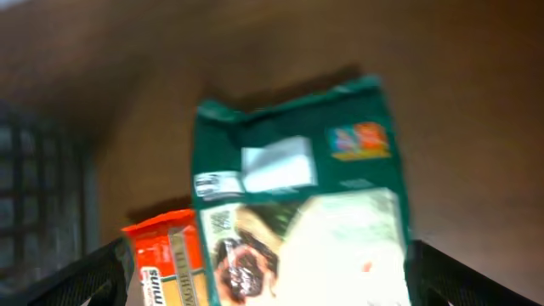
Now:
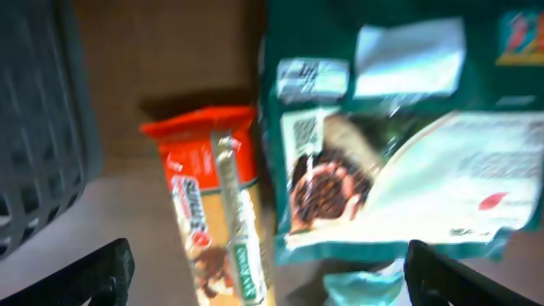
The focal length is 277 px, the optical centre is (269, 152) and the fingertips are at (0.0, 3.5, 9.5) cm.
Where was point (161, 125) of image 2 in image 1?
[135, 227]
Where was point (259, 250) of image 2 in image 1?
out of view
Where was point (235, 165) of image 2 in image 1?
[186, 254]
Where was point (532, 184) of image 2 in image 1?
[393, 244]
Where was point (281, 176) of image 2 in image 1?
[207, 259]
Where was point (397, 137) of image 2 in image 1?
[285, 219]
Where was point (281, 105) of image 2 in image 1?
[200, 204]
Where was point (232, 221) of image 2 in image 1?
[185, 305]
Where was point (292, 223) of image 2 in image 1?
[222, 302]
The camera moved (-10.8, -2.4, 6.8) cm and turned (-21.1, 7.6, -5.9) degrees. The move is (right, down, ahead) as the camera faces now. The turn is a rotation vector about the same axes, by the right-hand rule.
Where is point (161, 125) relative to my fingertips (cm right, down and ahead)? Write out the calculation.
In image 1: (135, 227)
Lens distortion: small
Without the rotation = (135, 227) rotated by (21.1, -7.6, 5.9) degrees = (88, 108)
Disparity in x = 88 - 161 = -73 px
Pixels from centre = 88 - 269 = -181 px
Depth = (focal length · move right - pixels from centre · move ahead) / disparity = (277 · (-10.8) - (-181) · 6.8) / (-73) = (-2991.6 - (-1230.8)) / (-73) = -1760.8 / (-73) = 24.1 cm
Right of the camera = (x - centre x) · depth / focal length = (161 - 269) · 24.1 / 277 = -9.4 cm
Down from the camera = (y - centre y) · depth / focal length = (125 - 152) · 24.1 / 277 = -2.3 cm
Offset = (right, down, depth) - fingertips = (-9.4, -2.3, 24.1) - (0.0, 3.5, 9.5) = (-9.4, -5.8, 14.6) cm
Is that point where the fingertips would close? no
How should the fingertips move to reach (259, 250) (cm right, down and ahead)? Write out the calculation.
In image 1: out of view, so can't triangulate
Depth ≈ 26.7 cm
Right of the camera = (x - centre x) · depth / focal length = (259 - 269) · 26.7 / 277 = -1.0 cm
Down from the camera = (y - centre y) · depth / focal length = (250 - 152) · 26.7 / 277 = 9.4 cm
Offset = (right, down, depth) - fingertips = (-1.0, 9.4, 26.7) - (0.0, 3.5, 9.5) = (-1.0, 5.9, 17.2) cm
Is that point where the fingertips would close? no
